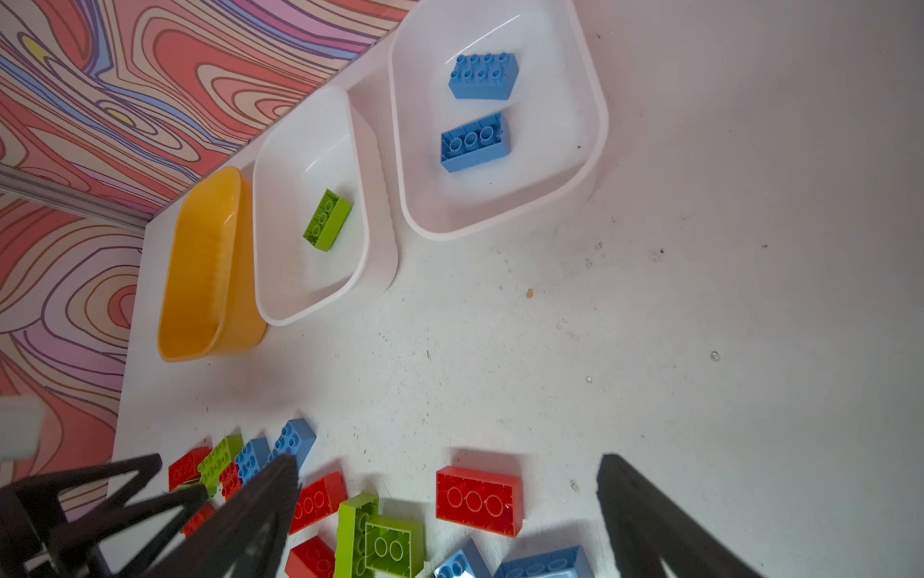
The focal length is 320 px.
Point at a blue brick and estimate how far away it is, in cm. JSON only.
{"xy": [482, 77], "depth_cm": 31.2}
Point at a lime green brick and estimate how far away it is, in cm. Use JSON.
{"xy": [357, 510], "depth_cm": 28.4}
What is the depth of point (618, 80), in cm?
27.3
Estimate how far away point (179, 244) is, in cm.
48.5
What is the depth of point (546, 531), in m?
0.23
